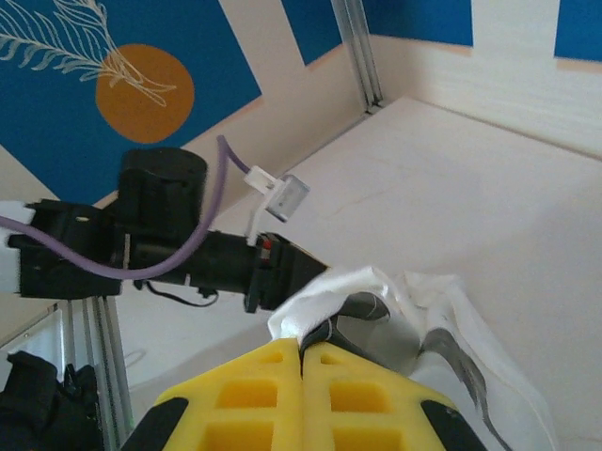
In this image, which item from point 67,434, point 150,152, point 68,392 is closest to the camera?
point 150,152

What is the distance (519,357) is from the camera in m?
0.363

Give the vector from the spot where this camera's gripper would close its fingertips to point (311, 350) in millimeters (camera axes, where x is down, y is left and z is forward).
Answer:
(-5, -1, -11)

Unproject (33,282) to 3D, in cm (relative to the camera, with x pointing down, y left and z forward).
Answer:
(4.4, 20.6, 28.3)

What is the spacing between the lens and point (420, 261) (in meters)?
0.482

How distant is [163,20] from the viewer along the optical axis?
0.580 m

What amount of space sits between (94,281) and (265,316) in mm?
256

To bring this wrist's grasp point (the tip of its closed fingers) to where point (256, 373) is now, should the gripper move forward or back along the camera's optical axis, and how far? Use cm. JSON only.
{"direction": "back", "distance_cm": 2.1}

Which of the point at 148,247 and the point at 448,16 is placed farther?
the point at 448,16

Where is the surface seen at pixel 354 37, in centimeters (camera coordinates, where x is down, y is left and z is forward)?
(-38.5, -11.2, 74.9)

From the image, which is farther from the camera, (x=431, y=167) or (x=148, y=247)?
(x=431, y=167)

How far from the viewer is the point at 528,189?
0.498 metres

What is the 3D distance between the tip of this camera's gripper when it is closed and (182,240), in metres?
0.233

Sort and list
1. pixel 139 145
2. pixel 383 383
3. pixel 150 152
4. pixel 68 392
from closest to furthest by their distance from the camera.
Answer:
1. pixel 383 383
2. pixel 150 152
3. pixel 68 392
4. pixel 139 145

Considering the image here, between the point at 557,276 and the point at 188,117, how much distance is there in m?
0.610

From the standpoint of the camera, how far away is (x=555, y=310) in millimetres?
382

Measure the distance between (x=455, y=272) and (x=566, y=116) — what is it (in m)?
0.274

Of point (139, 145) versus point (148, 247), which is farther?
point (139, 145)

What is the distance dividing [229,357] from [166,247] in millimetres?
238

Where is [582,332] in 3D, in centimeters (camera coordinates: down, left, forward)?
(10.5, -27.9, 36.0)

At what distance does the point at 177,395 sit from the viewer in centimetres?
6.5

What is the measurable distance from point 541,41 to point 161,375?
668mm

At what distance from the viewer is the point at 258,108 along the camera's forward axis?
73.3cm

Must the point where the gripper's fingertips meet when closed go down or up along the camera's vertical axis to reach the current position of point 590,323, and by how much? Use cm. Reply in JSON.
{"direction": "down", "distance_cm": 6.4}

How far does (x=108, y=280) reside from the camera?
0.303 meters

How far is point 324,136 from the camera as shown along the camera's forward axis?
2.774 feet

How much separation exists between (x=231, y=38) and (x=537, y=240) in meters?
0.571
